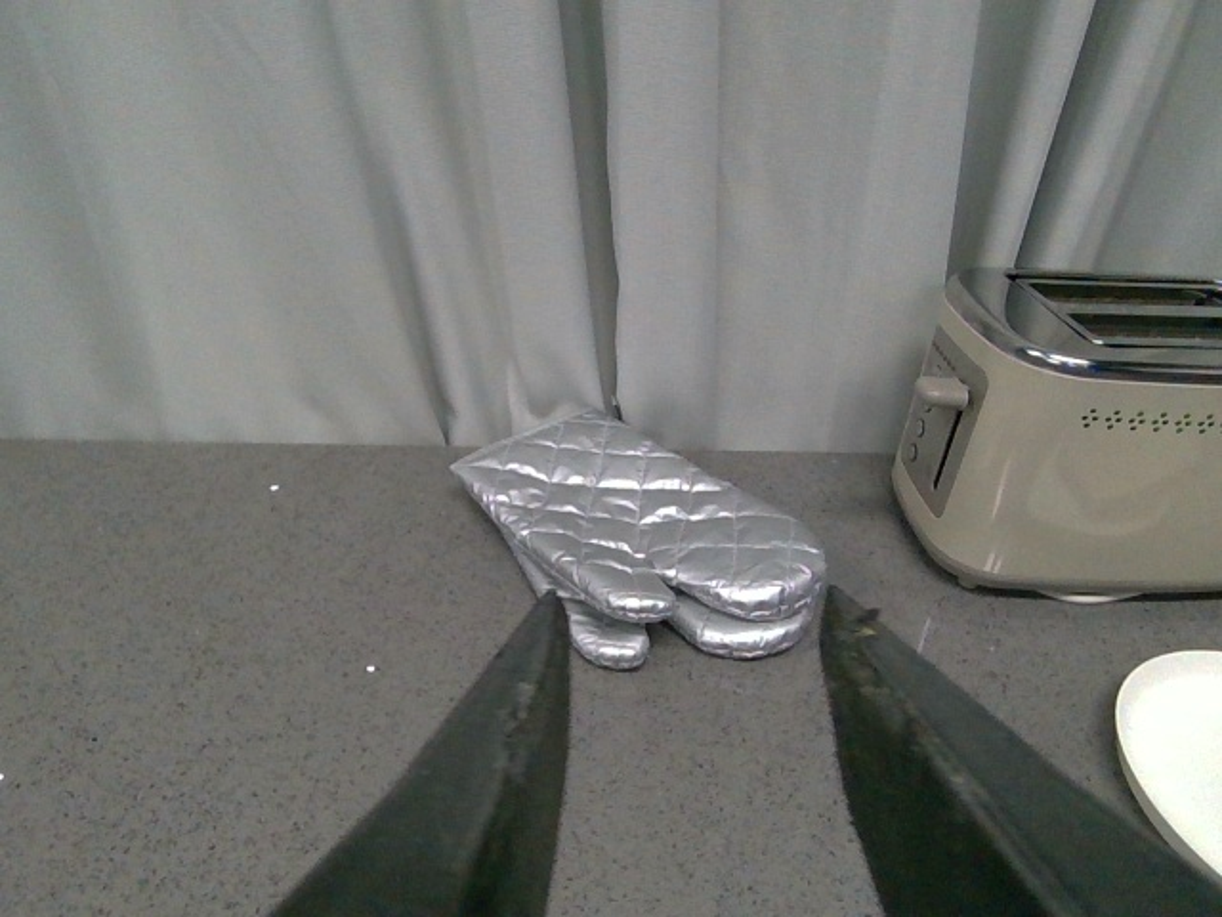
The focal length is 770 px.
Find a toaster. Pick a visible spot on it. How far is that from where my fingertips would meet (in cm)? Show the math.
Where the fingertips would meet: at (687, 608), depth: about 10.2 cm
Toaster: at (1058, 467), depth: about 46.0 cm
Ahead = object depth - fingertip depth = 46.0 - 10.2 = 35.8 cm
Right of the fingertips: about 26.3 cm
Down from the fingertips: about -2.0 cm
Distance = sqrt(ahead^2 + right^2 + down^2) = sqrt(35.8^2 + 26.3^2 + (-2.0)^2) = 44.5 cm
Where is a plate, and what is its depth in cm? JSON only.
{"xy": [1169, 702], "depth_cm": 44.4}
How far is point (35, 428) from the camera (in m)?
0.668
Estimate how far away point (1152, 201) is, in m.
0.608
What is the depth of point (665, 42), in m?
0.487
